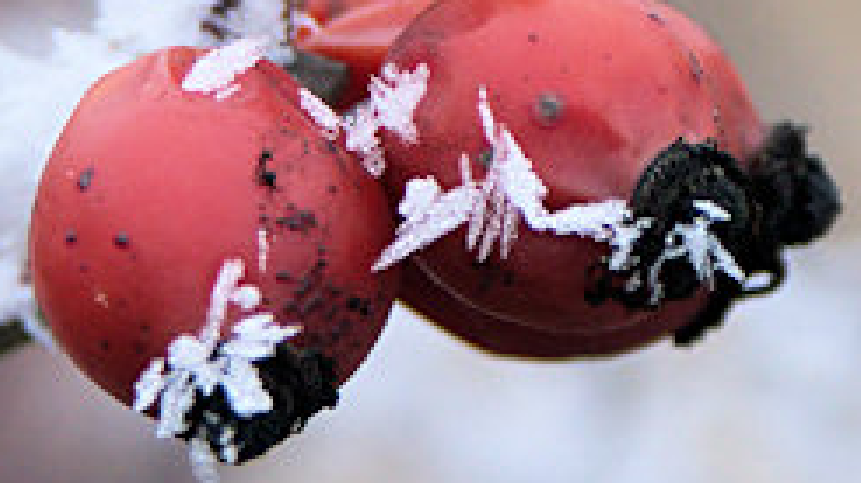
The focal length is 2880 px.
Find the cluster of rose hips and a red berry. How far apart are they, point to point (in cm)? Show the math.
Cluster of rose hips: at (400, 89), depth ≈ 11.0 cm
Red berry: at (589, 162), depth ≈ 10.8 cm
Difference in the image plane ≈ 0.8 cm
Depth difference = 11.0 - 10.8 = 0.2 cm
Straight-line distance = sqrt(difference in the image plane^2 + depth difference^2) = sqrt(0.8^2 + 0.2^2) = 0.8 cm
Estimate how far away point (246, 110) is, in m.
0.108
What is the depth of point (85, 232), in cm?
10.7
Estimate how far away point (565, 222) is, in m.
0.107
